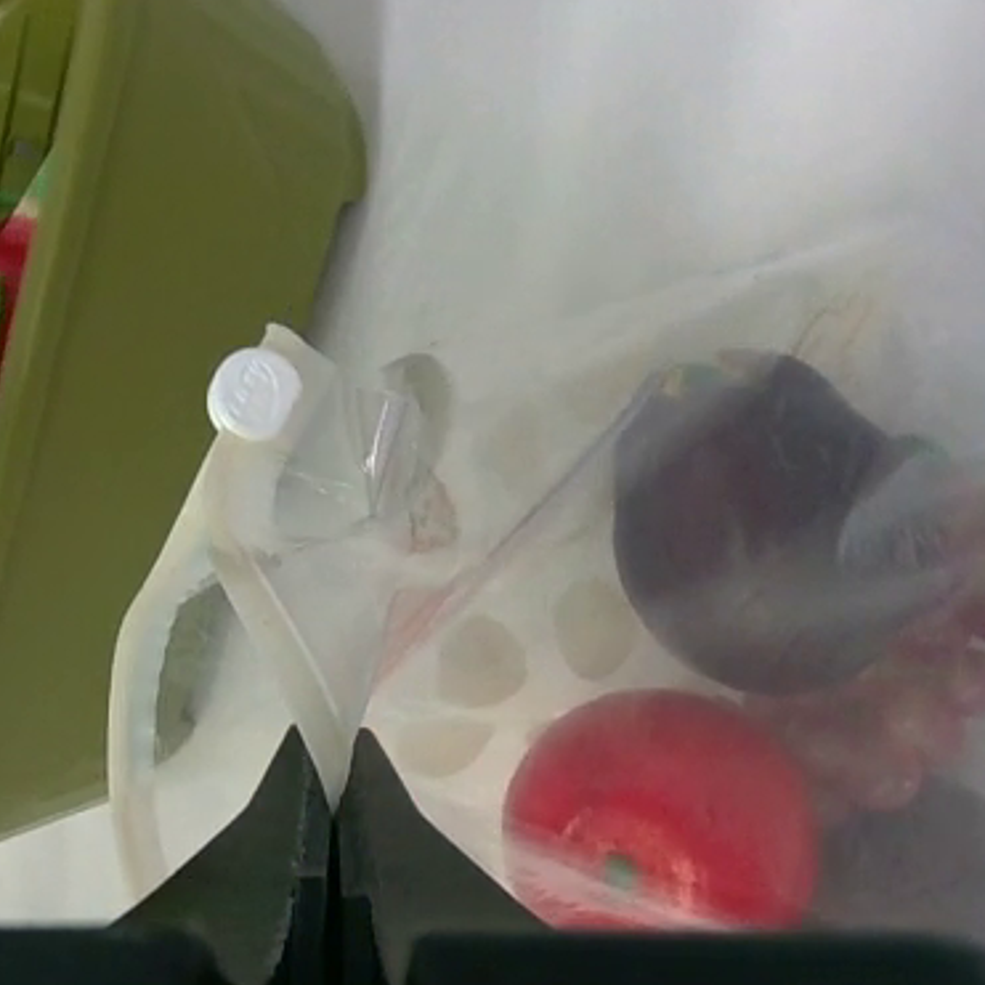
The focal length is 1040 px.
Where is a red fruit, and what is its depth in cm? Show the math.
Position in the image: (657, 792)
Edge pixels: (505, 809), (811, 809)
Size in pixels = 811 - 505 = 306 px
Actual size: about 8.7 cm
Depth = focal length * actual size / size in pixels = 1040 * 8.7 / 306 = 29.6 cm
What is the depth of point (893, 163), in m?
0.31
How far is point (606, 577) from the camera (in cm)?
30.8
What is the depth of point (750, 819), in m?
0.28
